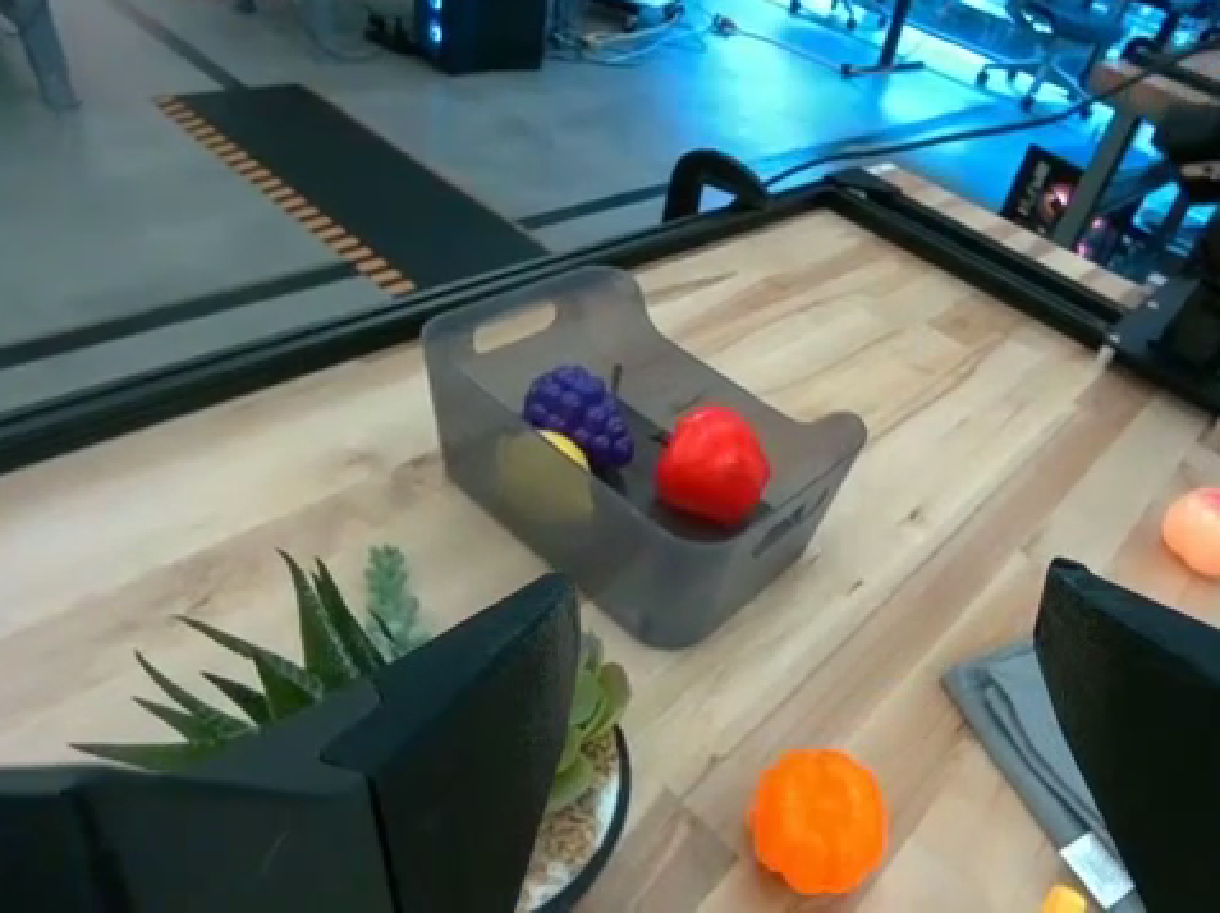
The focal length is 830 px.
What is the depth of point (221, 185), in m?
2.416
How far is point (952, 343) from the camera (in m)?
0.670
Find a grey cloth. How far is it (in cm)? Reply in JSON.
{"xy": [993, 684], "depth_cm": 39.4}
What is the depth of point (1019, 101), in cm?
458.9
